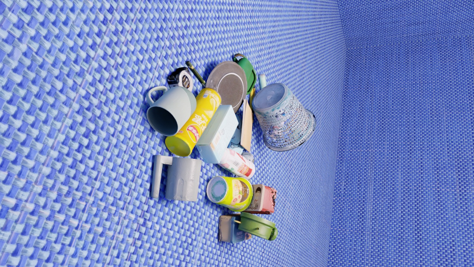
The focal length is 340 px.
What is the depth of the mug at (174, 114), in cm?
80.6
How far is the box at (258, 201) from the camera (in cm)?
111.7
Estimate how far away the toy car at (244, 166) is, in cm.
120.2
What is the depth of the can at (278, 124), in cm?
152.4
